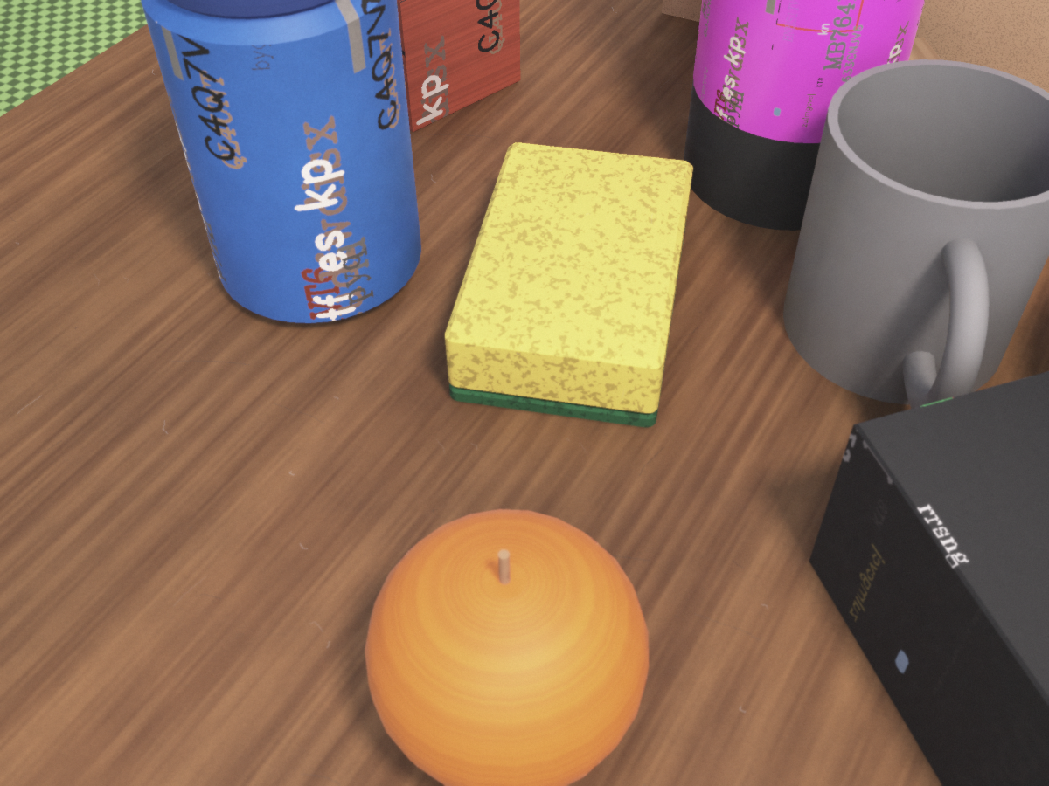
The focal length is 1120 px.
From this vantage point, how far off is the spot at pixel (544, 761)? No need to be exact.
The image puts the spot at pixel (544, 761) at a depth of 0.25 m.
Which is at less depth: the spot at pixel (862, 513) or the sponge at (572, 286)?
From the camera's viewpoint, the closer of the spot at pixel (862, 513) and the sponge at (572, 286) is the spot at pixel (862, 513).
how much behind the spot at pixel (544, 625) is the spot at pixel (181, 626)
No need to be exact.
How much farther the spot at pixel (181, 626) is than the spot at pixel (544, 625) from the camera: 0.07 m.
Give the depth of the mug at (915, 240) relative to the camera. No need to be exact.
Seen from the camera, the mug at (915, 240) lies at a depth of 0.32 m.
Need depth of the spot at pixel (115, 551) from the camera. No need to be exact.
In camera coordinates, the spot at pixel (115, 551) has a depth of 0.33 m.
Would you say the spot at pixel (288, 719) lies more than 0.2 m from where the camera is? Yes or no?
Yes.
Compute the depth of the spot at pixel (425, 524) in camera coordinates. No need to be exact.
The camera's distance to the spot at pixel (425, 524) comes out to 0.34 m.
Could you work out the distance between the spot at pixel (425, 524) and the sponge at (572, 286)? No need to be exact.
The actual distance between the spot at pixel (425, 524) and the sponge at (572, 286) is close to 0.09 m.
